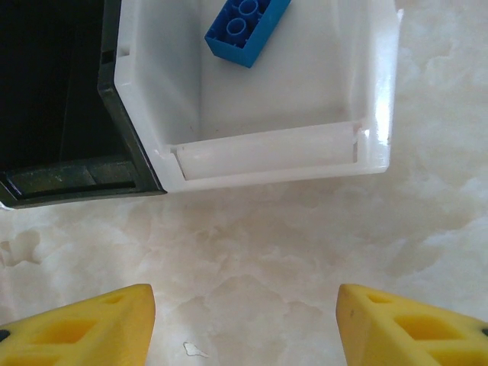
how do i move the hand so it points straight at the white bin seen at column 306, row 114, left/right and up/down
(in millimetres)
Needs 39 mm right and 30 mm up to point at the white bin.
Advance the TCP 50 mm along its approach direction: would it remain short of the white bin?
yes
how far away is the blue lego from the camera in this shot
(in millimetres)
Roughly 198 mm from the viewpoint.
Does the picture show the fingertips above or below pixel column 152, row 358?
The fingertips appear above pixel column 152, row 358 in the picture.
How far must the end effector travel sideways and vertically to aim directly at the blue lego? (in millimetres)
1 mm left and 81 mm up to line up with the blue lego.
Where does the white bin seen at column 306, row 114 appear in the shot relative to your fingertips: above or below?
The white bin seen at column 306, row 114 appears above the fingertips in the shot.
